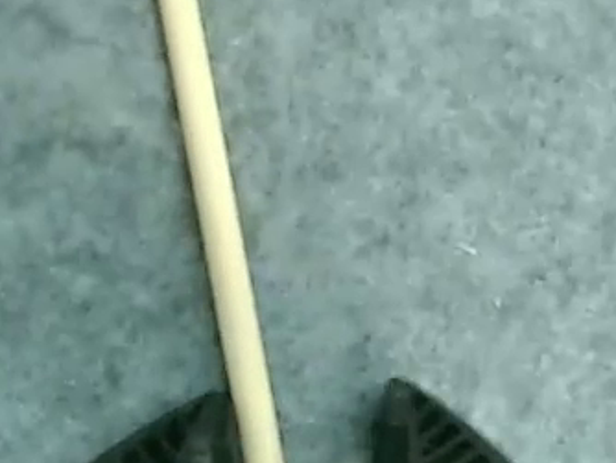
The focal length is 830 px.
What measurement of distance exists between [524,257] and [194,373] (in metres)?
0.06

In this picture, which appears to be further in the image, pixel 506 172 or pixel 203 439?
pixel 506 172

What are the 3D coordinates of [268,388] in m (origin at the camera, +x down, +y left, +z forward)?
(0.027, 0.007, 0.144)

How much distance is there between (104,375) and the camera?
146 millimetres

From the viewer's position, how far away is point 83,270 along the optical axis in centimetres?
14.6

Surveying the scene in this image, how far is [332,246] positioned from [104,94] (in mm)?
49

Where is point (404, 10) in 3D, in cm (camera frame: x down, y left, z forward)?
(-4.0, -1.8, 15.3)

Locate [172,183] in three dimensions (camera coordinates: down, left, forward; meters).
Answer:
(-0.009, 0.024, 0.150)

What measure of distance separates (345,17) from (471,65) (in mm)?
25

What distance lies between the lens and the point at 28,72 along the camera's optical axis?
0.473 feet

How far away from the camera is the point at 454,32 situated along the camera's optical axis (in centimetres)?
15.4

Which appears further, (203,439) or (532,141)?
(532,141)

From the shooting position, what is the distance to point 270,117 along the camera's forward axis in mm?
148

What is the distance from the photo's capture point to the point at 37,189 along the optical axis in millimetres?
144

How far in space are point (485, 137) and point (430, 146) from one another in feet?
0.04

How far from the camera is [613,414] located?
0.15m

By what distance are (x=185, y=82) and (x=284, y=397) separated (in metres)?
0.06

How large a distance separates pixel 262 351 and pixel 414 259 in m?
0.03

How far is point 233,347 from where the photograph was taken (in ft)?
0.47

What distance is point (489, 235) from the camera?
15.3cm
